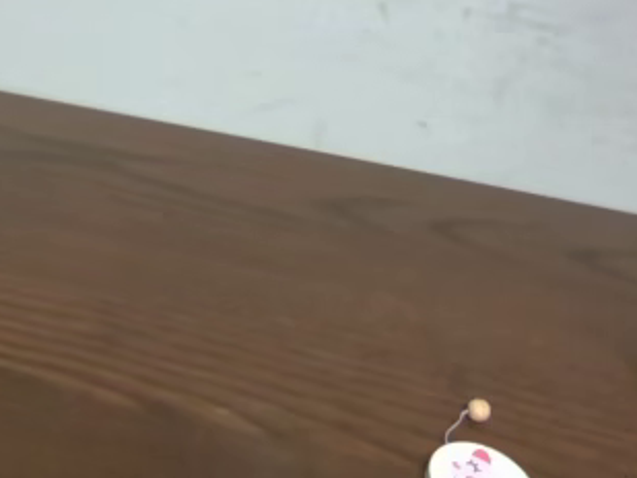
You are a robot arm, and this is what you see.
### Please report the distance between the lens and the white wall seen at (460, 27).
I'd say 54.7 centimeters.

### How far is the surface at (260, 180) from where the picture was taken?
Approximately 55.4 centimeters.

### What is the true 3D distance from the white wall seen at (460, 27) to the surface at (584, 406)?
Around 31.7 centimeters, point to point.

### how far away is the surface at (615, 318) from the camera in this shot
It's roughly 45.5 centimeters from the lens.

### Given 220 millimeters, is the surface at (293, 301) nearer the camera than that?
no

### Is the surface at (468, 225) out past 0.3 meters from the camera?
yes

